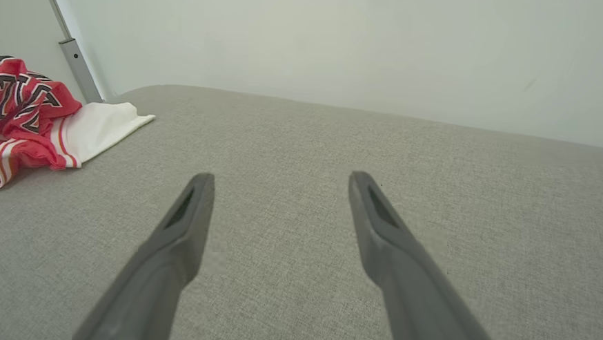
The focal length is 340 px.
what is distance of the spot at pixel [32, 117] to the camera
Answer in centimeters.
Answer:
36.4 cm.
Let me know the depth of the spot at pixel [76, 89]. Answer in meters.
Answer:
0.914 m.
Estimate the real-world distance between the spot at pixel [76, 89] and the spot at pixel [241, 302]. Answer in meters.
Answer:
0.975 m.
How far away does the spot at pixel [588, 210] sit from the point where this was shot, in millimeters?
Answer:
244 mm.
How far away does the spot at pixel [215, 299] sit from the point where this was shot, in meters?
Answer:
0.213 m.
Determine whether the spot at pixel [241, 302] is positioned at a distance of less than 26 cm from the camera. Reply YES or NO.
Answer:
YES.
